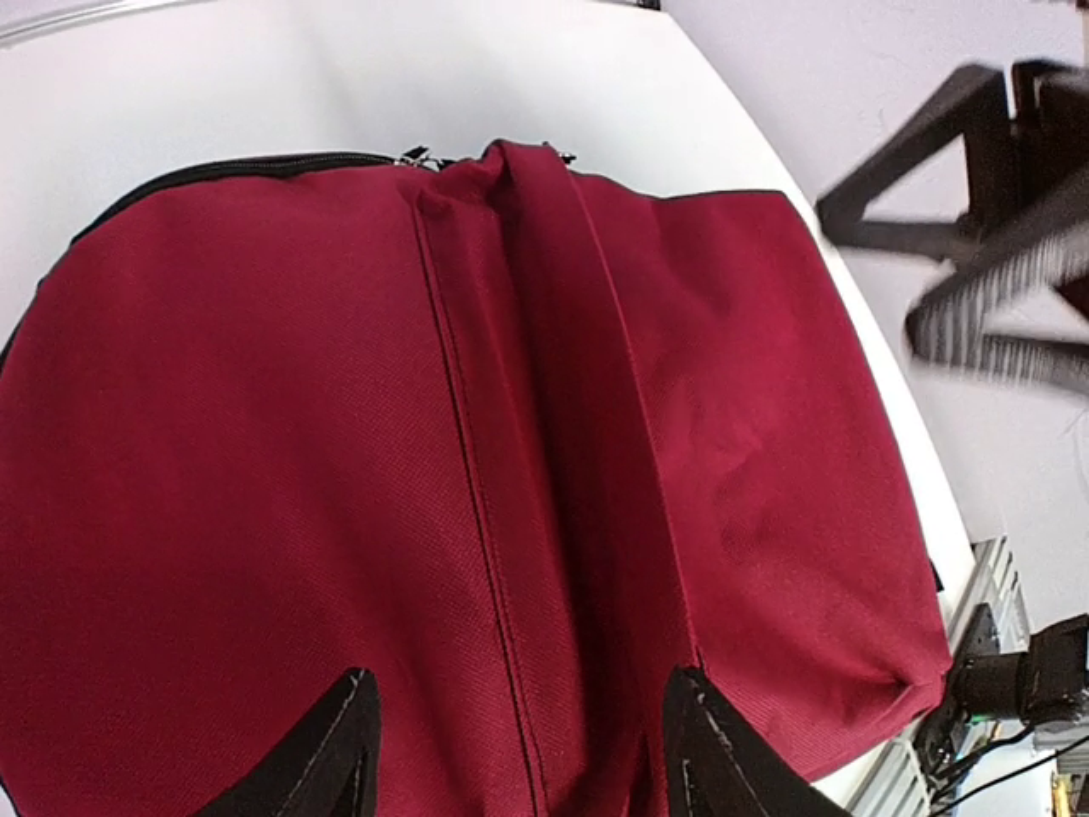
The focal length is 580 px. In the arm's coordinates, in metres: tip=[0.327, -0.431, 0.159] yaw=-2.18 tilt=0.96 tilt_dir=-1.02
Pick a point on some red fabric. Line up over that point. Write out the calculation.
Red fabric: pixel (513, 434)
Spot straight below the gripper: (430, 671)
Offset right in the image ≈ 0.019 m
Offset up in the image ≈ 0.066 m
Image right, in the arm's axes = (cos(yaw), sin(yaw)) = (cos(-2.18), sin(-2.18)) = (-0.572, -0.820)
Image up, in the arm's axes = (-sin(yaw), cos(yaw)) = (0.820, -0.572)
Move = offset right × image right + offset up × image up = 0.019 × (-0.572, -0.820) + 0.066 × (0.820, -0.572) = (0.043, -0.053) m
New position = tip + move = (0.327, -0.431) + (0.043, -0.053) = (0.370, -0.484) m
Length of the move = √(0.043² + (-0.053)²) = 0.068 m
Lined up to begin with (within 0.02 m)? 0.068 ≥ 0.02, so no
